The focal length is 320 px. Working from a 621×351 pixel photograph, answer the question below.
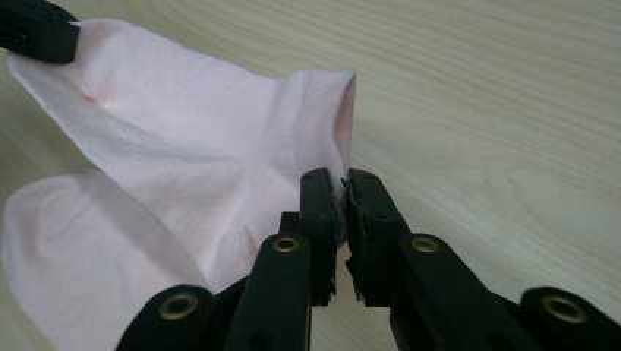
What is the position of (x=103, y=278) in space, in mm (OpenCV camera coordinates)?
(-110, 55, 169)

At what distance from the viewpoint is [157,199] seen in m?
0.12

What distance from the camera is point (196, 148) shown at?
13.6 cm

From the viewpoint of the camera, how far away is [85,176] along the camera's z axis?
0.20m

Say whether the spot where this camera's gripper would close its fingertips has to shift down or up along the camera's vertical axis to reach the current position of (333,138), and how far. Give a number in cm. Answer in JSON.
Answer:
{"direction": "up", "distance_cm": 1.9}

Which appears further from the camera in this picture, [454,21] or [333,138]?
[454,21]

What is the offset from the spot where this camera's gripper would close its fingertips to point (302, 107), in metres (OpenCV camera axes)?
(-0.011, -0.030, 0.000)

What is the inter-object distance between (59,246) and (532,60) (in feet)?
0.96

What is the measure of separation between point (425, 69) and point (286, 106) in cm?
11.7

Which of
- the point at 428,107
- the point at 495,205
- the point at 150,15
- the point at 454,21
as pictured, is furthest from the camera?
the point at 150,15

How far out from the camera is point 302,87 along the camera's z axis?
11.7 cm

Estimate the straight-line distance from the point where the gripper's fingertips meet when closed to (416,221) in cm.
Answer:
6.6

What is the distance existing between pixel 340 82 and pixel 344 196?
0.04 metres

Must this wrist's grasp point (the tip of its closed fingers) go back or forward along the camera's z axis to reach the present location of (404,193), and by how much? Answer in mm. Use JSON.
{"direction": "forward", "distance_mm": 53}

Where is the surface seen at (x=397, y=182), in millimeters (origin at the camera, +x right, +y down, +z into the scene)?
(46, 4, 168)

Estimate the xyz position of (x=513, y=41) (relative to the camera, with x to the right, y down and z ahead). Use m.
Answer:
(0.125, -0.082, 0.194)

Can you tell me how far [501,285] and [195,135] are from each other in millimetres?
152

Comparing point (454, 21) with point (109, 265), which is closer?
point (109, 265)

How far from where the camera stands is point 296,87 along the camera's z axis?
0.388 ft

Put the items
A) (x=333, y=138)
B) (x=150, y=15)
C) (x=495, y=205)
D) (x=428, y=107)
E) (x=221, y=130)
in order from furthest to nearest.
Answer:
(x=150, y=15), (x=428, y=107), (x=495, y=205), (x=221, y=130), (x=333, y=138)

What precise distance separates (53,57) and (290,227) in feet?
0.53

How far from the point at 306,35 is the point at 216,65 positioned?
94 millimetres

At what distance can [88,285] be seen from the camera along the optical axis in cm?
16.9

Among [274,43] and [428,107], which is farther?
[274,43]

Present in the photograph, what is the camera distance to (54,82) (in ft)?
0.51

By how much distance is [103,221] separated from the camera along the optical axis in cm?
18.1

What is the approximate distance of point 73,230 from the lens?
0.18 m
